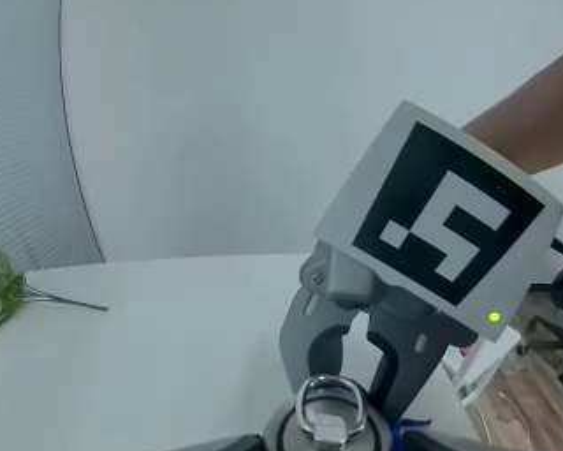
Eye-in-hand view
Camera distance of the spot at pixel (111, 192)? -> around 1.116 m
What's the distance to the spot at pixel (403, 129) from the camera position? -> around 0.084 m
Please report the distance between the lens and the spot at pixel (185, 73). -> around 1.046 m
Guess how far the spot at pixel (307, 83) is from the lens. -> around 1.122 m
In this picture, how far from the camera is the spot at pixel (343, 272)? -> around 0.106 m
